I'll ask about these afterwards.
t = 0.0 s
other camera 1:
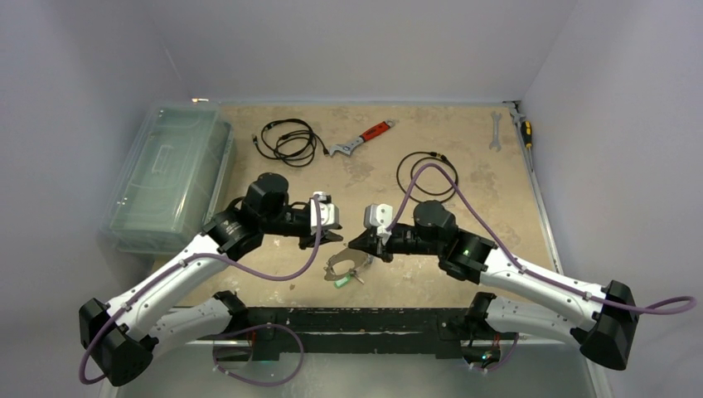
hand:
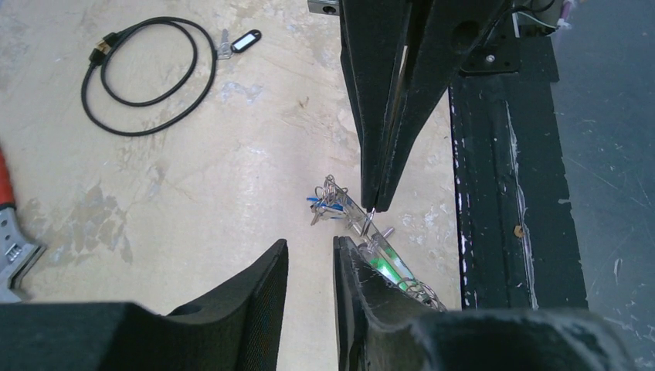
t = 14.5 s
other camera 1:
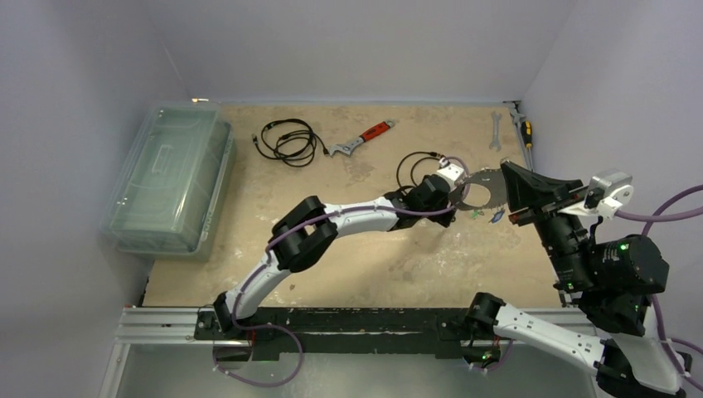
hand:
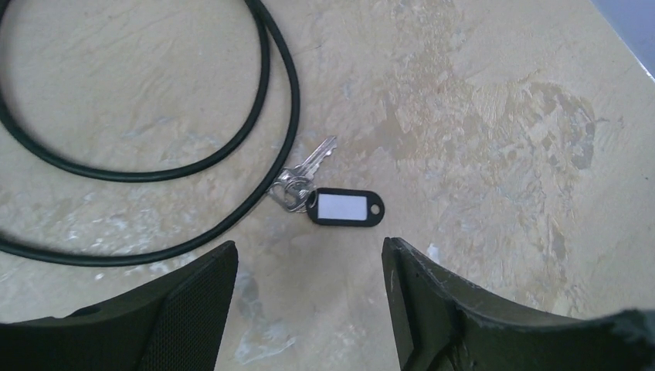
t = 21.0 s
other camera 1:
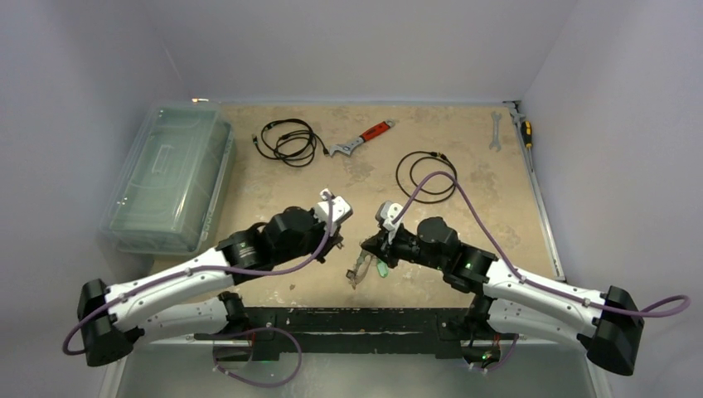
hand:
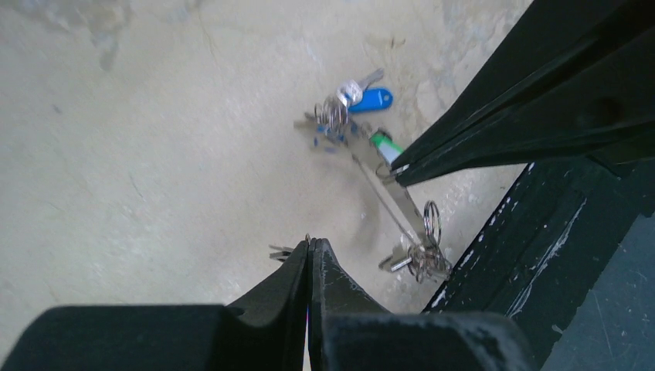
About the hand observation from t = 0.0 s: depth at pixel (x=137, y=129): 43.3 cm
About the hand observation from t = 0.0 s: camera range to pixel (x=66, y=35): 50.4 cm
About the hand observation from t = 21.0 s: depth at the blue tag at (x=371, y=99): 31.7 cm
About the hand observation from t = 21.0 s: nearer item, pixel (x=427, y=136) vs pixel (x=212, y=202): pixel (x=427, y=136)
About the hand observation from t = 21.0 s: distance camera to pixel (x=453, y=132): 11.5 cm
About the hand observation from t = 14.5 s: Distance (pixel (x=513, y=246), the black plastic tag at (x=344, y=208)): 12.2 cm
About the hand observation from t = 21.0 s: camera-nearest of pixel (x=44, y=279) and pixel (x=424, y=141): pixel (x=424, y=141)
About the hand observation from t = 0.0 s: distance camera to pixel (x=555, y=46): 39.8 cm
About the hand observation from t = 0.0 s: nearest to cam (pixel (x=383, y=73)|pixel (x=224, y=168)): pixel (x=383, y=73)
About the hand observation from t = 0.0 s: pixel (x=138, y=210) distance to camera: 39.6 cm
